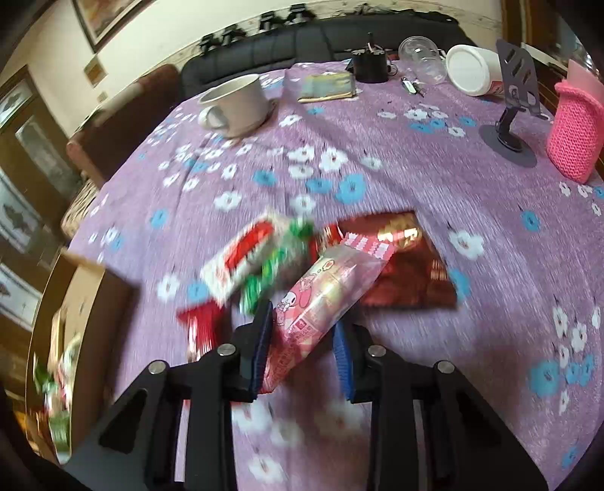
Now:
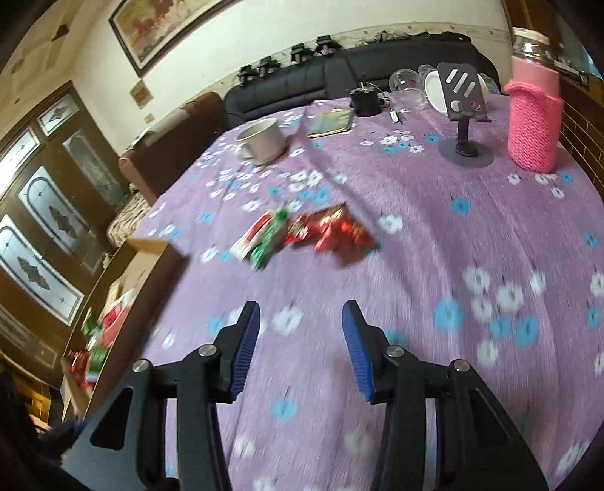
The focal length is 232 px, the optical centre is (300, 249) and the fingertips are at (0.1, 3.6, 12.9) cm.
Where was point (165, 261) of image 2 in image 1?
[109, 292]
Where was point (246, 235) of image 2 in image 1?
[225, 254]
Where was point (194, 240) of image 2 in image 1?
[145, 257]
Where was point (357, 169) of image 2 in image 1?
[393, 151]
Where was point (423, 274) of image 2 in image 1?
[524, 325]
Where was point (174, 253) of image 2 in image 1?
[118, 280]
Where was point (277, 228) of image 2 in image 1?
[294, 252]
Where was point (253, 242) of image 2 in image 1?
[243, 271]
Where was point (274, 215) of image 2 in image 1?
[281, 226]
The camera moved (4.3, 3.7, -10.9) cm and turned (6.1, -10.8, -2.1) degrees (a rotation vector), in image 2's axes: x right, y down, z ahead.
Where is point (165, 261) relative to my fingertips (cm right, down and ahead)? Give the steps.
Same point in image 1: (109, 292)
Lens distortion: too large to triangulate
Estimated depth ≈ 27.2 cm
Right of the camera ≈ -17.9 cm
Down from the camera ≈ 1.5 cm
From the fingertips = (right, down, depth) − fingertips = (-17.9, 1.5, 27.2) − (0.1, 3.6, 12.9) = (-18.0, -2.1, 14.3) cm
Between the fingers? no
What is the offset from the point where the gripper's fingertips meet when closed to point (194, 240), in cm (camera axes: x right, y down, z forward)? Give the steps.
Same point in image 1: (145, 257)
Lens distortion: large, but it mostly cancels out here
With the camera's turn undone = (145, 257) rotated by (-6.1, 10.8, 2.1) degrees = (200, 276)
Disparity in y = 276 − 240 = 36 px
Pixels from centre = 276 − 249 = 27 px
Depth = (focal length × move down − pixels from centre × move ahead) ÷ disparity = (232 × 3.7 − 27 × (-10.9)) ÷ 36 = (858.4 − (-294.3)) ÷ 36 = 1152.7 ÷ 36 = 32.0 cm
Right of the camera ≈ -15.6 cm
Down from the camera ≈ -1.4 cm
From the fingertips = (right, down, depth) − fingertips = (-15.6, -1.4, 32.0) − (0.1, 3.6, 12.9) = (-15.7, -5.0, 19.1) cm
Between the fingers? no
